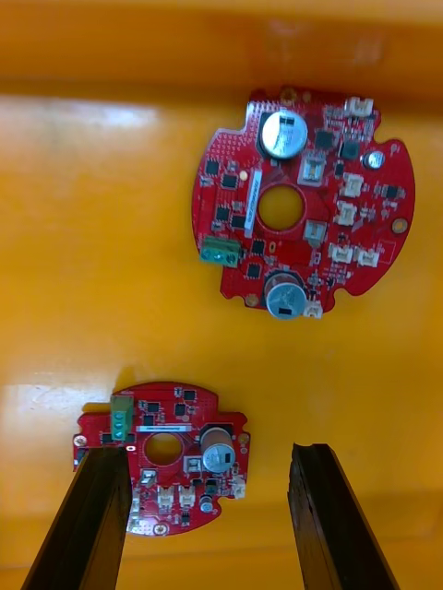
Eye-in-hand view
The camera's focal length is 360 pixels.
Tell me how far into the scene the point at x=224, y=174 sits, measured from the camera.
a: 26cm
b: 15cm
b
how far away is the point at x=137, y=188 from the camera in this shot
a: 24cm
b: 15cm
b
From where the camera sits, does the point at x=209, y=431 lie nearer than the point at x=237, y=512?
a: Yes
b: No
a
